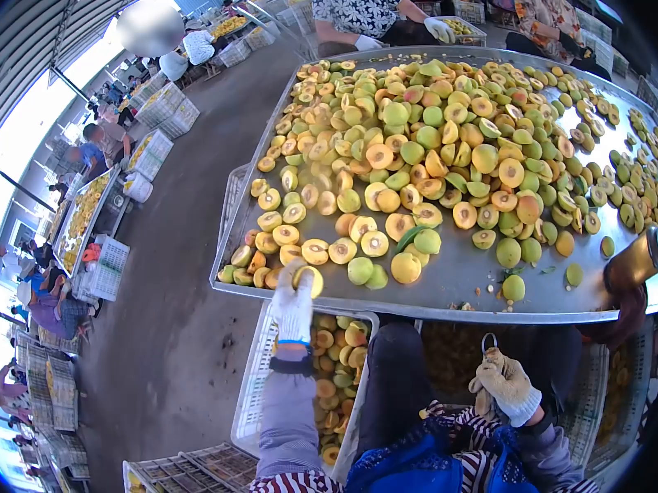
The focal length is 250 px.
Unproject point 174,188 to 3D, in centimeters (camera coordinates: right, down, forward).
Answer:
(-132.4, -50.1, 183.8)

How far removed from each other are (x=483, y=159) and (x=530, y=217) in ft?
0.528

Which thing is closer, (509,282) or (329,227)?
(509,282)

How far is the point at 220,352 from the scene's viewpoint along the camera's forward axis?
3.413 feet

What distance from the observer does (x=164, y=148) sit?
2.100 metres

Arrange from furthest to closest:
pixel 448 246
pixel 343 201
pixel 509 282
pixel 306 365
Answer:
1. pixel 343 201
2. pixel 448 246
3. pixel 509 282
4. pixel 306 365

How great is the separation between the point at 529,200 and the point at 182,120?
2.961 meters

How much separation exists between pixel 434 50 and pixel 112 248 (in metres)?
2.615

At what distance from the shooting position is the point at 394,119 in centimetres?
55.5

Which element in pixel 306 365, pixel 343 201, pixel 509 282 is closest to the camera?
pixel 306 365

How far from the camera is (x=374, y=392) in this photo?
0.413 m

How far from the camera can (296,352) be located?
14.61 inches

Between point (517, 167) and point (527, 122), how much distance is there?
178 mm

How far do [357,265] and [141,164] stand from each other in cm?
249.6

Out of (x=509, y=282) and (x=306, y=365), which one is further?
(x=509, y=282)

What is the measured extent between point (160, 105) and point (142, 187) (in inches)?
35.25

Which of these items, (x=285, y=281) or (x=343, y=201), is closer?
(x=285, y=281)

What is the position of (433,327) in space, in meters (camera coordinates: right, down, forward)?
(0.333, 0.255, 0.723)

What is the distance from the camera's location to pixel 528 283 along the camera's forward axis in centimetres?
41.3

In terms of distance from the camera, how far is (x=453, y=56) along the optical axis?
2.642 feet

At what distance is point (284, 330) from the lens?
1.243 ft

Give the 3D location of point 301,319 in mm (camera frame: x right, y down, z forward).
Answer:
(-43, 117, 390)

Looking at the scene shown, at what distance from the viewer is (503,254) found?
441mm
